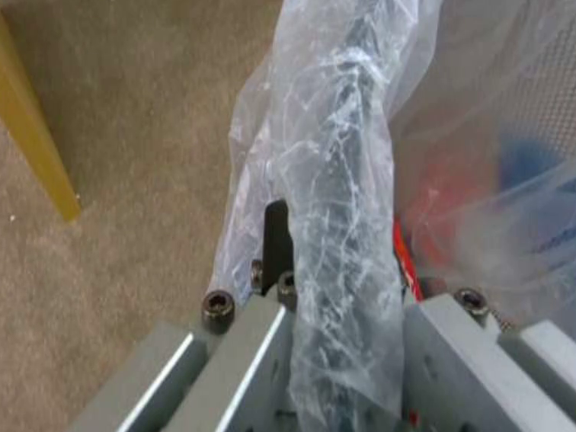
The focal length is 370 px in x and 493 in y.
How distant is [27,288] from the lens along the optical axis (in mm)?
467

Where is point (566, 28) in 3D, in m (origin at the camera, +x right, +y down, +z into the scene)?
(0.136, -0.069, 0.182)

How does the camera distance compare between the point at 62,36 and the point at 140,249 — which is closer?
the point at 140,249

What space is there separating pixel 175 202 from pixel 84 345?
0.584 feet

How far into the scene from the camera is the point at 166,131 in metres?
0.58

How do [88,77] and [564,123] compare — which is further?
[88,77]

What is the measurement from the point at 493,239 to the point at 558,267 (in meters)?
0.04

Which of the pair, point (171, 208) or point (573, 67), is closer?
point (573, 67)

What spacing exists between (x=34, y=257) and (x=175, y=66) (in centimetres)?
30.9

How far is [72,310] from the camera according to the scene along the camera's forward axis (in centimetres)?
46.2

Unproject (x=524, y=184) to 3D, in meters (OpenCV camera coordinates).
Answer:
(0.140, -0.014, 0.223)

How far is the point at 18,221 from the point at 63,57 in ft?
0.77

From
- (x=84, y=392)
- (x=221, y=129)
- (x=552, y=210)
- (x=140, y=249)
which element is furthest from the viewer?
(x=221, y=129)

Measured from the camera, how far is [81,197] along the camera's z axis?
1.712 feet

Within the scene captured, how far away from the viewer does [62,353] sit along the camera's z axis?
44.2cm

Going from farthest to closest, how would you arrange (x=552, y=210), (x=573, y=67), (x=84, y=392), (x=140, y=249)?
1. (x=140, y=249)
2. (x=84, y=392)
3. (x=552, y=210)
4. (x=573, y=67)

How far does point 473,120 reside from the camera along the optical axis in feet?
0.73

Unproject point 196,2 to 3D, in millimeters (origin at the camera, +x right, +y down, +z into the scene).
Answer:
(-173, -304, 696)

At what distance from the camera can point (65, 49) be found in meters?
0.62

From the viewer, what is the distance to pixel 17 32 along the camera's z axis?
625 mm

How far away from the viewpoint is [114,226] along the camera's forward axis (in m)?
0.51

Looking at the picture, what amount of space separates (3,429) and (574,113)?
21.70 inches

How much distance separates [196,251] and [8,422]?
24.9 centimetres
